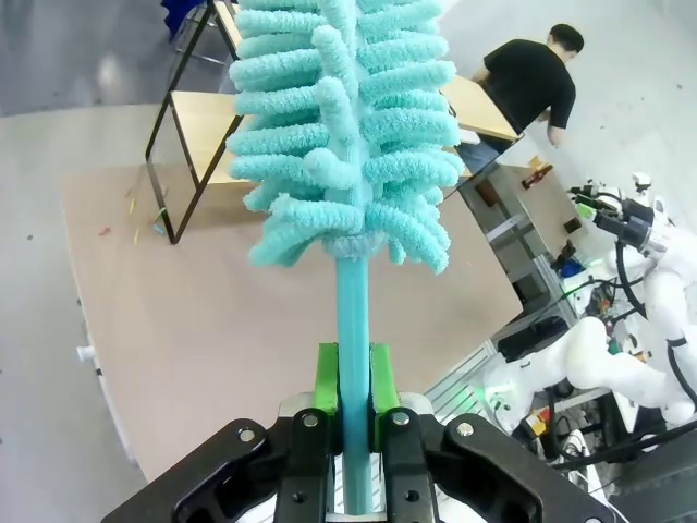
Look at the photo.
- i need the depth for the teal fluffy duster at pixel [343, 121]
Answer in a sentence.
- The teal fluffy duster at pixel [343, 121] is at a depth of 96 millimetres.
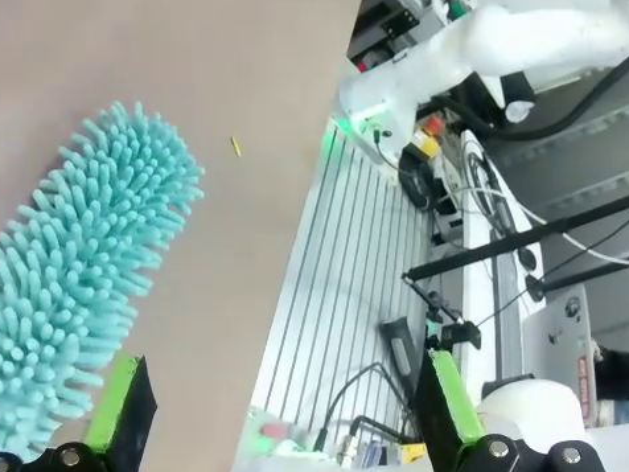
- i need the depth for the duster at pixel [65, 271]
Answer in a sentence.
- The duster at pixel [65, 271] is at a depth of 307 millimetres.
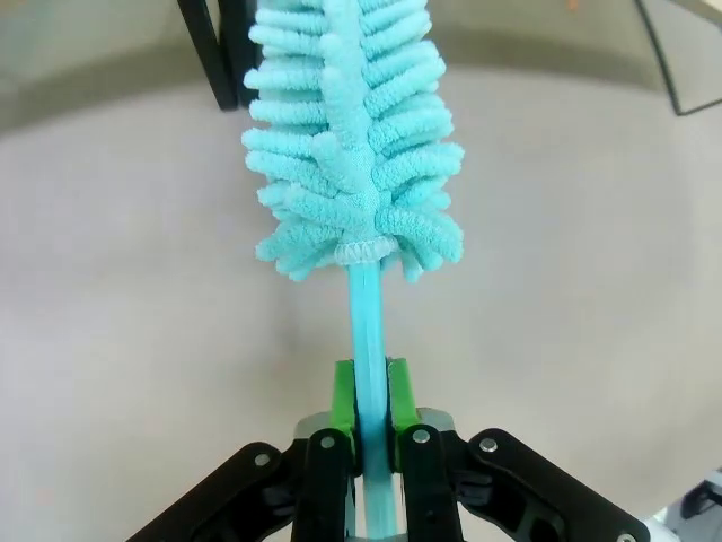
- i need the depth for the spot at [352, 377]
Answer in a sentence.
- The spot at [352, 377] is at a depth of 134 millimetres.
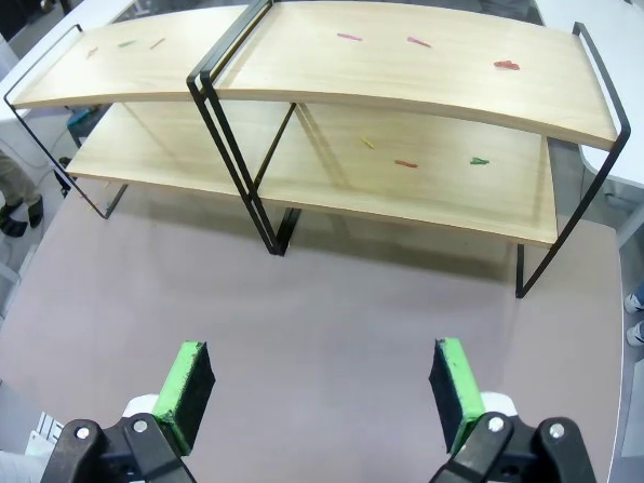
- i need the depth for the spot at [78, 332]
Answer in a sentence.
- The spot at [78, 332] is at a depth of 623 millimetres.
